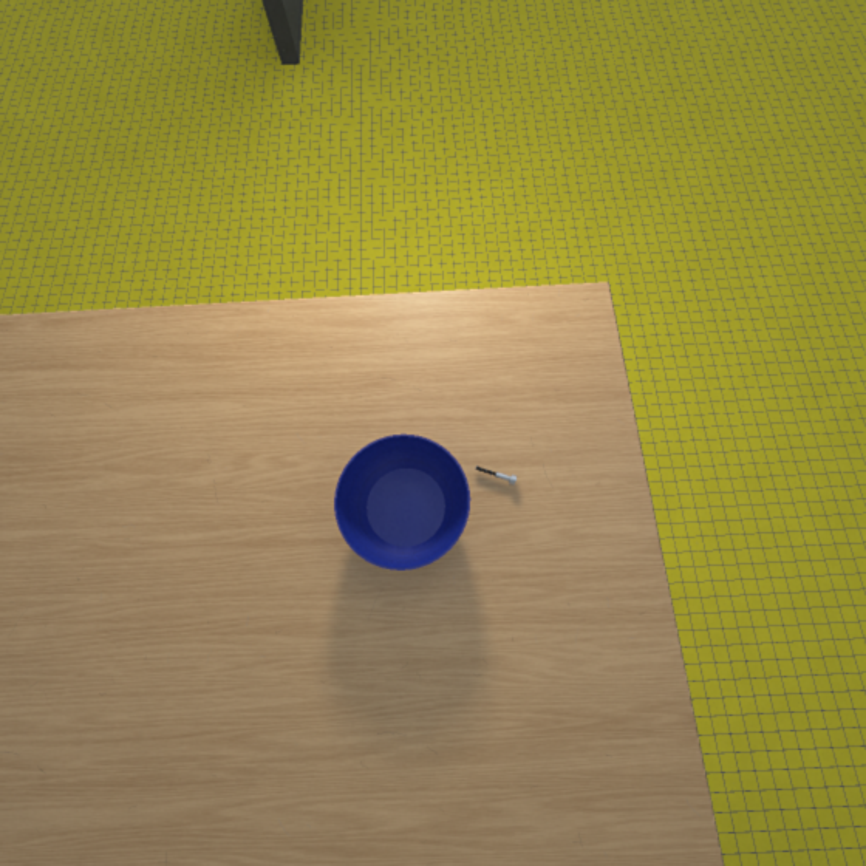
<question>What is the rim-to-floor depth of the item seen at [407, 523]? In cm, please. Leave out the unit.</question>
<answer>4.4</answer>
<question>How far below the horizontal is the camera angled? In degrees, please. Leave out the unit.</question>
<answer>72</answer>
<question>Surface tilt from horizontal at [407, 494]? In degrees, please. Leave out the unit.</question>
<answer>0</answer>
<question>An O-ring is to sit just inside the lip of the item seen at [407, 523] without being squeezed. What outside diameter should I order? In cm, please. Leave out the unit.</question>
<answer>12.1</answer>
